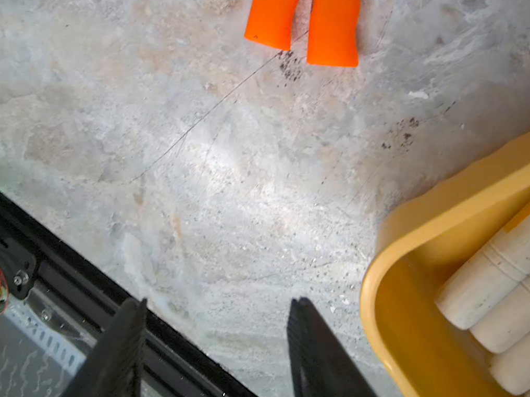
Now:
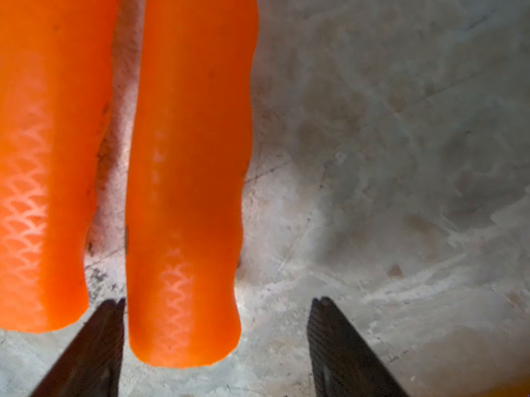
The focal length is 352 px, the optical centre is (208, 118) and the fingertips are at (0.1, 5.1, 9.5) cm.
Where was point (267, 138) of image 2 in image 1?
out of view
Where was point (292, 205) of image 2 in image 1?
[383, 3]
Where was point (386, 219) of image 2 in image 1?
[430, 8]
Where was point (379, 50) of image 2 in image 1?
out of view
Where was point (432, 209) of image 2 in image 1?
[453, 0]
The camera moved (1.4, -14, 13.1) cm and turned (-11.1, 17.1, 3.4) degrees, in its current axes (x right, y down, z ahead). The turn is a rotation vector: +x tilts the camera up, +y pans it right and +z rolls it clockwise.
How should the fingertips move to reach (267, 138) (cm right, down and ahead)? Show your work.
Same point in image 1: out of view, so can't triangulate
Estimated depth ≈ 8.9 cm
Right of the camera = (x - centre x) * depth / focal length = (267 - 208) * 8.9 / 352 = 1.5 cm
Down from the camera = (y - centre y) * depth / focal length = (138 - 118) * 8.9 / 352 = 0.5 cm
From the fingertips = (right, down, depth) - fingertips = (1.5, 0.5, 8.9) - (0.1, 5.1, 9.5) = (1.4, -4.6, -0.6) cm
Between the fingers? no
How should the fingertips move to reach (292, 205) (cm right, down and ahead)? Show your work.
Same point in image 1: (383, 3)
Lens distortion: small, but non-square pixels can throw off triangulation
Estimated depth ≈ 9.8 cm
Right of the camera = (x - centre x) * depth / focal length = (292 - 208) * 9.8 / 352 = 2.3 cm
Down from the camera = (y - centre y) * depth / focal length = (205 - 118) * 9.8 / 352 = 2.4 cm
From the fingertips = (right, down, depth) - fingertips = (2.3, 2.4, 9.8) - (0.1, 5.1, 9.5) = (2.2, -2.7, 0.3) cm
Between the fingers? no
